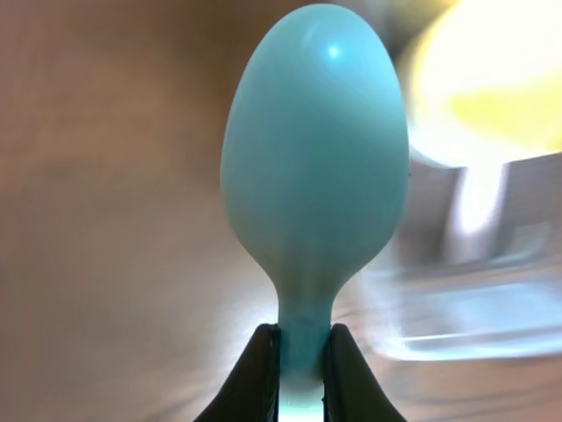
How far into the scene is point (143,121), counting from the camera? 10.5 inches
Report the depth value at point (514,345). 12.0 inches
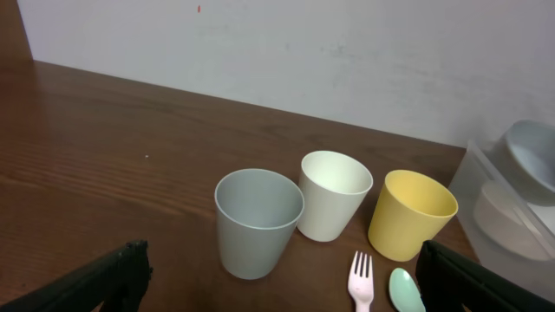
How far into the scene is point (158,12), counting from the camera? 20.9 inches
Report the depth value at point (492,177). 13.4 inches
